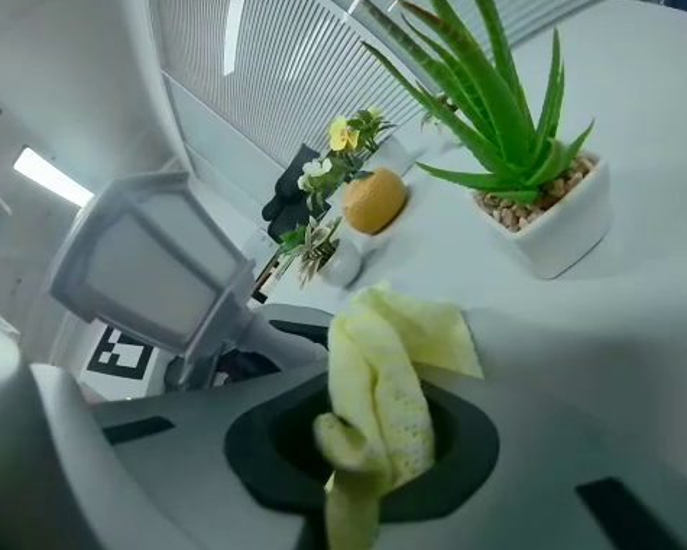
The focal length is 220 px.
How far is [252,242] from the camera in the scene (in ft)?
5.688

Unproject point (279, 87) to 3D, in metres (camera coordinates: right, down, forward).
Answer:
(-0.323, -0.865, 0.799)

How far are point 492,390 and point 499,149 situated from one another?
0.088 metres

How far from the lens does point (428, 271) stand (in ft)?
0.559

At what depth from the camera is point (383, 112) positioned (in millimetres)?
677

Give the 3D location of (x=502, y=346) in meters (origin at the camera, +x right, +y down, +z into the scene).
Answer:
(0.077, 0.038, 0.090)

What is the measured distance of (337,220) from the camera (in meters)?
0.232

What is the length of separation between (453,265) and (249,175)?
2199 millimetres

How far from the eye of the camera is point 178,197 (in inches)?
3.04

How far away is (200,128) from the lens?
154.4 centimetres

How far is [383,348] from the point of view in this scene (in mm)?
84

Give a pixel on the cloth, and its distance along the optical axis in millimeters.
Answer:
[376,417], 73 millimeters

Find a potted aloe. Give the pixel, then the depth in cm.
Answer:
(521, 157), 5.5 cm

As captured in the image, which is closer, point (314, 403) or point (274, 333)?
point (314, 403)

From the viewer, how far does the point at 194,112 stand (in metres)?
1.350

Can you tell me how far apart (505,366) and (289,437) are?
0.319 ft

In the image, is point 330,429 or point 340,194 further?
point 340,194

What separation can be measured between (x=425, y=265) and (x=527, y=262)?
0.086 meters

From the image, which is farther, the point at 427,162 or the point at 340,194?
the point at 340,194
